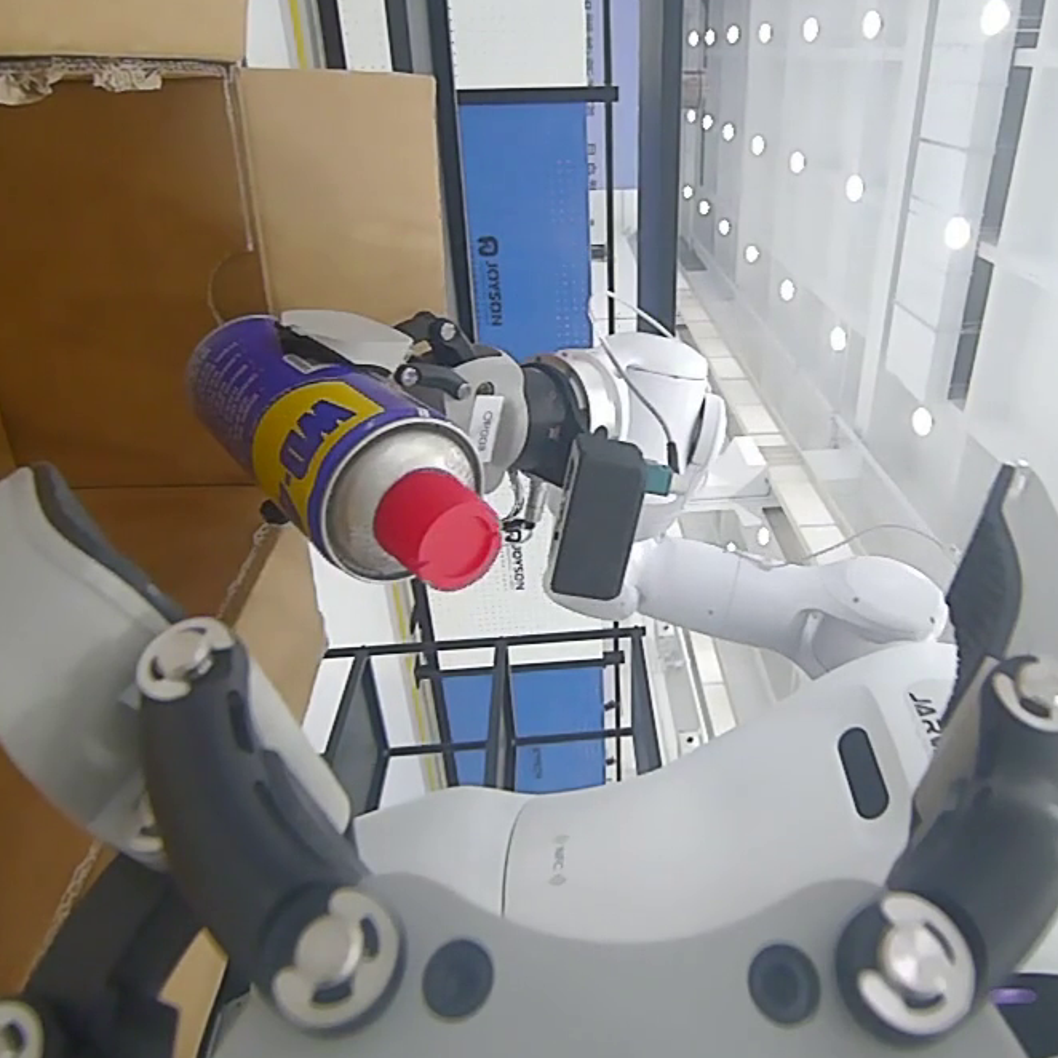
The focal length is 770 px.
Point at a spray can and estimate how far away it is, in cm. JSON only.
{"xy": [376, 477], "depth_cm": 25.3}
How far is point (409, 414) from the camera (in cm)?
26.5
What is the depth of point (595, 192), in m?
3.191
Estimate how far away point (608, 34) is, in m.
2.864
